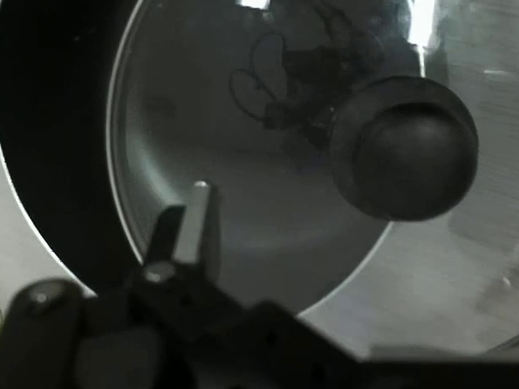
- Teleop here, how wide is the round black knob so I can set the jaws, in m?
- 0.055 meters
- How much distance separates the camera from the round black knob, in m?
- 0.233 meters
